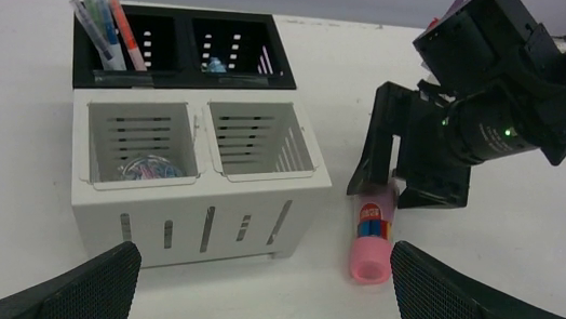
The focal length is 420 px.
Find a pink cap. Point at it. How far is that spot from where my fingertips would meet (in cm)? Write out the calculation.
Where the fingertips would meet: at (259, 268), depth ~ 14.8 cm
Pink cap: at (371, 252), depth ~ 41.3 cm
Forward = object depth - fingertip depth = 41.3 - 14.8 = 26.5 cm
Right of the fingertips ~ 9.4 cm
Down from the fingertips ~ 2.8 cm
Straight-line distance = sqrt(forward**2 + right**2 + down**2) = sqrt(26.5**2 + 9.4**2 + 2.8**2) = 28.3 cm
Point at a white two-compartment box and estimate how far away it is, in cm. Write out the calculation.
Location: (248, 195)
Edges: (72, 177), (327, 177)
Apparent size = 327 - 72 = 255 px
Real size ~ 18.3 cm
Distance from the camera = focal length * real size / apparent size = 420 * 18.3 / 255 = 30.1 cm
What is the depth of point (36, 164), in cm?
42.1
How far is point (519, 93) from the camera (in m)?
0.287
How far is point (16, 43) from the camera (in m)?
0.501
